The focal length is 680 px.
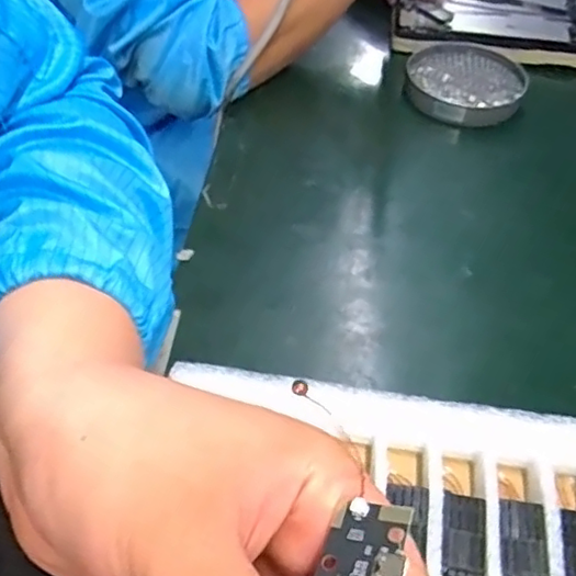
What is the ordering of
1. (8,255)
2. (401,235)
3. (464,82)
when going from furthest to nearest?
(464,82), (401,235), (8,255)

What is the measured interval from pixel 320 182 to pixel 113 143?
0.944 ft

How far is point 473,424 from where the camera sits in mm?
323

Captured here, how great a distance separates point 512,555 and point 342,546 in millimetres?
150

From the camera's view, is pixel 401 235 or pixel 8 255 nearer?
pixel 8 255

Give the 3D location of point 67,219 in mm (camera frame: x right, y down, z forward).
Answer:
(-85, -26, 258)

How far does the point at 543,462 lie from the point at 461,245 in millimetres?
256

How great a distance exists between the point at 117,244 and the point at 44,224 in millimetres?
28

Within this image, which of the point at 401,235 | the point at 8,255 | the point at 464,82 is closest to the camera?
the point at 8,255

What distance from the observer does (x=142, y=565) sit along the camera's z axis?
0.508ft

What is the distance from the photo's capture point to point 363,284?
1.652 ft

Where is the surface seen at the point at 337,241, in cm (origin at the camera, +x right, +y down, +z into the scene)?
(3.8, -3.6, 53.1)

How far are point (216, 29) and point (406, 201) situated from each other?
224 millimetres

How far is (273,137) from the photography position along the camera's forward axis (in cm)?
63.8

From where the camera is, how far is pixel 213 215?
544 mm

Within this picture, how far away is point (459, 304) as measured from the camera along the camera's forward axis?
19.71 inches

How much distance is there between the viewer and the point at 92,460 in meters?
0.17

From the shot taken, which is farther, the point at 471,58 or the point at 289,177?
the point at 471,58

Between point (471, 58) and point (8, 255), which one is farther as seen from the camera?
point (471, 58)

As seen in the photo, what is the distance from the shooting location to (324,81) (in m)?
0.73

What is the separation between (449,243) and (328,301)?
118 millimetres

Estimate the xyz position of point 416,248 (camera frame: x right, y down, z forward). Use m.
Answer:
(0.100, -0.031, 0.533)

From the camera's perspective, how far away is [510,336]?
482mm
